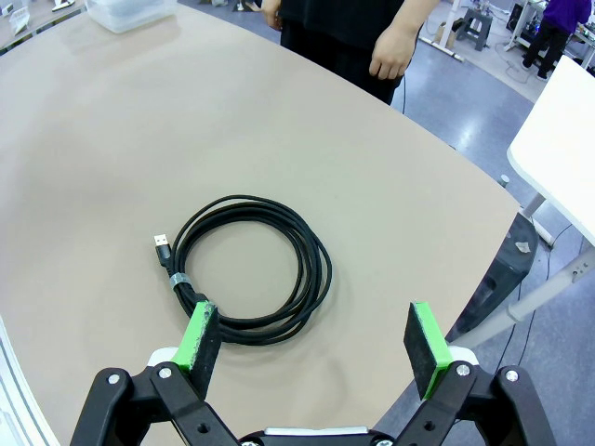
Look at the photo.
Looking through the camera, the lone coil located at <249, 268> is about 325 mm away.
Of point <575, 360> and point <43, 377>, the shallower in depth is point <43, 377>.
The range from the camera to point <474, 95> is 2201 mm.
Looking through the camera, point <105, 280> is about 300 mm away.
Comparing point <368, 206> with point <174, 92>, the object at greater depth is point <174, 92>.
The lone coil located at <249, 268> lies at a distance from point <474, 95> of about 2592 mm.
